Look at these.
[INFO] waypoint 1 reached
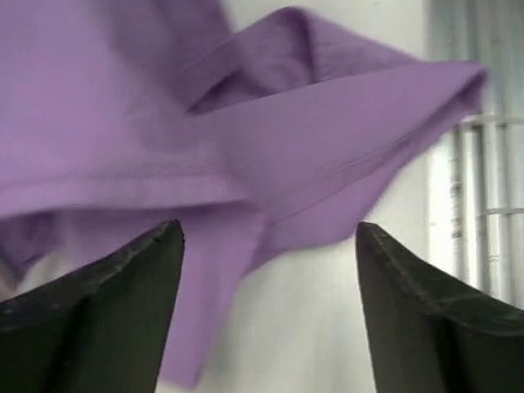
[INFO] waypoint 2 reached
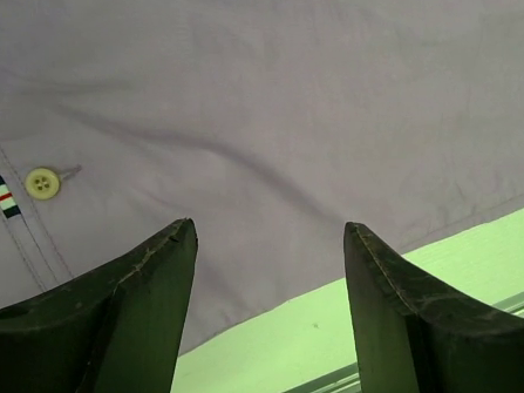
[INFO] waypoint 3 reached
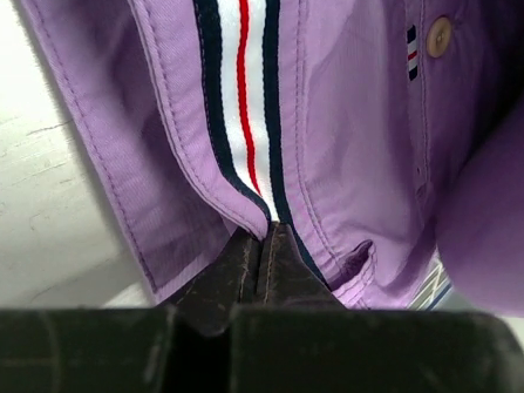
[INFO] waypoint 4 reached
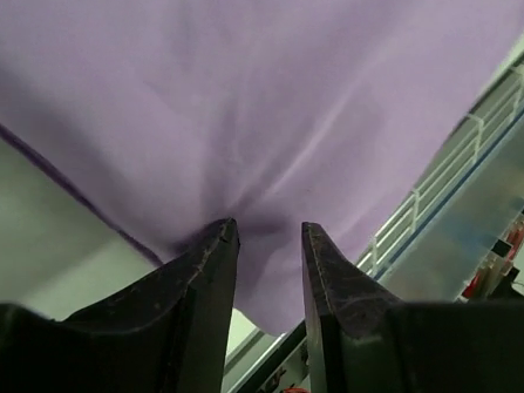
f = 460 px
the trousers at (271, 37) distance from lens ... 14.0 cm.
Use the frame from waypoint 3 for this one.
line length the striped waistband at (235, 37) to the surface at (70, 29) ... 3.3 cm.
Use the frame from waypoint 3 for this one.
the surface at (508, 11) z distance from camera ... 18.3 cm.
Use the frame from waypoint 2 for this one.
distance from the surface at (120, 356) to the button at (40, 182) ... 16.8 cm.
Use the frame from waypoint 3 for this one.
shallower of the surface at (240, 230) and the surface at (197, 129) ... The surface at (197, 129).
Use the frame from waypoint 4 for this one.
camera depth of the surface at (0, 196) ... 11.7 cm.
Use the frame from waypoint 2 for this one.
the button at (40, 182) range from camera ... 22.9 cm.
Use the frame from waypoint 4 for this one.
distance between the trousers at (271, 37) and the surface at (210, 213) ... 6.1 cm.
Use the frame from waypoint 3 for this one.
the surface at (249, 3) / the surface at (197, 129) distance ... 3.0 cm.
